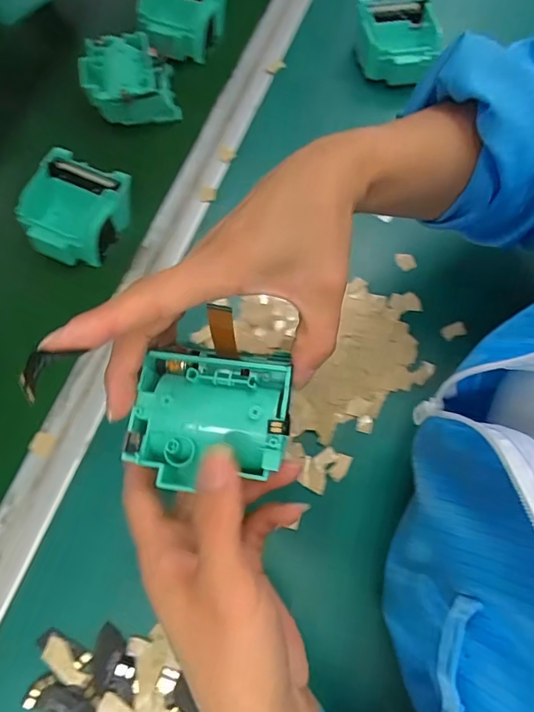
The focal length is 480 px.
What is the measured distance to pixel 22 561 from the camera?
1.075ft

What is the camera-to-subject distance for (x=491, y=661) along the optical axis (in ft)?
0.630

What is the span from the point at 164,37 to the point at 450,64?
1.071 feet

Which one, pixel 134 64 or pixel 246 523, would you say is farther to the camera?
pixel 134 64

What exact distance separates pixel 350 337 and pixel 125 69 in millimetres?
323

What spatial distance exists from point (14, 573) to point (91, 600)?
56 millimetres

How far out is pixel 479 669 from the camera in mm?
193

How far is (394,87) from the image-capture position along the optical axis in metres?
0.478

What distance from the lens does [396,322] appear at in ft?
1.294

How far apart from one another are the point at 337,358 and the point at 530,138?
0.616 ft

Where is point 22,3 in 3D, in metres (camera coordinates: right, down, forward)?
(-0.240, -0.346, 0.467)

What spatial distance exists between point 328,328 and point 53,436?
242 mm

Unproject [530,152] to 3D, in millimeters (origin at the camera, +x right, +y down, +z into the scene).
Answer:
(144, -111, 260)

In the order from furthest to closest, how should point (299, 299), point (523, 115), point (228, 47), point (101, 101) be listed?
1. point (228, 47)
2. point (101, 101)
3. point (523, 115)
4. point (299, 299)

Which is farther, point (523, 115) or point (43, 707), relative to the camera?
point (43, 707)

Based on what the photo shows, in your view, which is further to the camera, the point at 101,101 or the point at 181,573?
the point at 101,101

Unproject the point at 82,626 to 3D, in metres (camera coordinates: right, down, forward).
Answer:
(-0.122, 0.179, 0.315)

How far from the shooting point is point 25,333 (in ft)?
1.601

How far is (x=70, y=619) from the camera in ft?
1.039

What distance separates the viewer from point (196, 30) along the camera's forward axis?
1.520 ft

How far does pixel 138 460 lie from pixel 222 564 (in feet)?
0.212

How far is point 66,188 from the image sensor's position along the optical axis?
1.331 feet

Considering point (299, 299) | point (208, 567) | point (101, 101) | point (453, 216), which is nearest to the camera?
point (208, 567)
